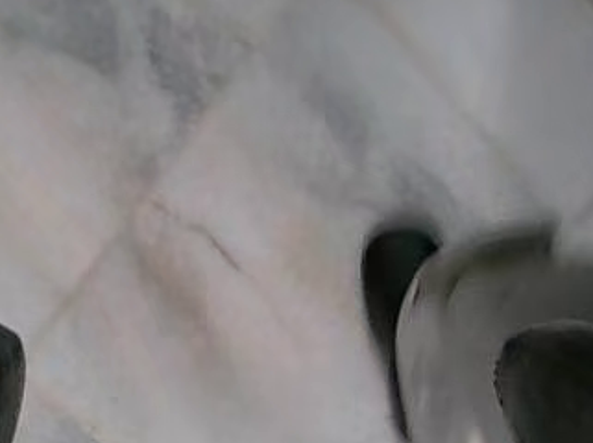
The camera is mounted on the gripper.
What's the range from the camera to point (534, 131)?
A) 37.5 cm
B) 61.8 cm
B)
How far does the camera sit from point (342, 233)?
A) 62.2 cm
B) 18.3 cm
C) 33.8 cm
A)
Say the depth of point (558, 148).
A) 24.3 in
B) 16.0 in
A)
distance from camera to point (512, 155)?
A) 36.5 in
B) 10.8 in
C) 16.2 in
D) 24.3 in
D)
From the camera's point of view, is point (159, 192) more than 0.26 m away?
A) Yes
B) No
A)
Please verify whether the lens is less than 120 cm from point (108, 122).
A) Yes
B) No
A)
